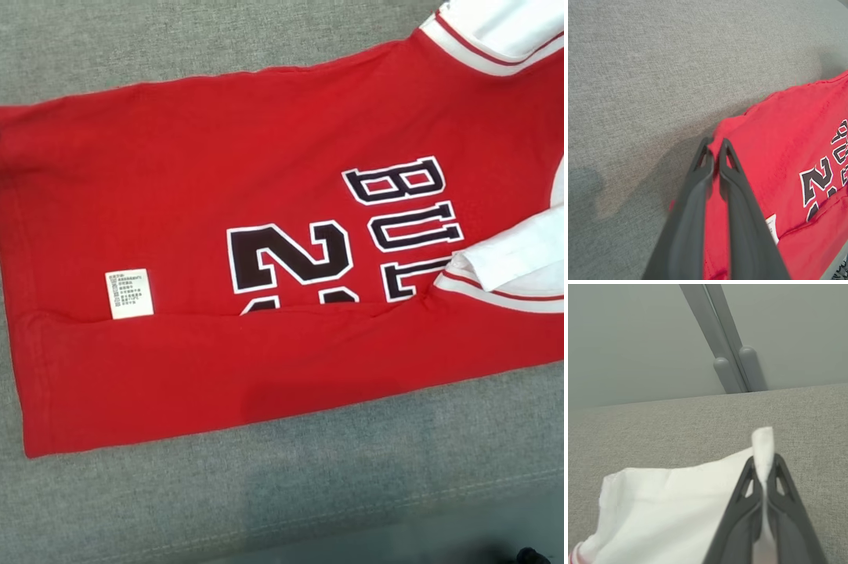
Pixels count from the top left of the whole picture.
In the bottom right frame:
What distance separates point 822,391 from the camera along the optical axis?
266 millimetres

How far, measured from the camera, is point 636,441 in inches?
12.39

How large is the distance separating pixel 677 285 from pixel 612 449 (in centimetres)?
34.0

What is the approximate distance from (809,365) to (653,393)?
0.407 metres

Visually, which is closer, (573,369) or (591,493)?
(591,493)

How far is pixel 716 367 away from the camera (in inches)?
24.16

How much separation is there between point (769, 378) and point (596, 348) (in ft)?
1.333

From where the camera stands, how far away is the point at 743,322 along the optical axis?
539 millimetres

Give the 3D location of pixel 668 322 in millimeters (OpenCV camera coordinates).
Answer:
(-78, -204, 571)

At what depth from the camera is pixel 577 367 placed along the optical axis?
2.432 ft

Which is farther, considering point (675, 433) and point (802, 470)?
point (675, 433)

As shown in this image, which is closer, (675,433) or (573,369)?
(675,433)

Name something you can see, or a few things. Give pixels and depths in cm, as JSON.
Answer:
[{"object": "white sleeve", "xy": [663, 528], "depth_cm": 13.4}]

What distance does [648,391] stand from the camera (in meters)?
0.745

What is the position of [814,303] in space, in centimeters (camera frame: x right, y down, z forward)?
(19.2, -22.0, 46.7)

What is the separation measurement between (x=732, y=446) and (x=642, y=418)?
137 millimetres

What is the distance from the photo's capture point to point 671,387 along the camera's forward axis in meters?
0.715

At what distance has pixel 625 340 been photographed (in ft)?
2.076
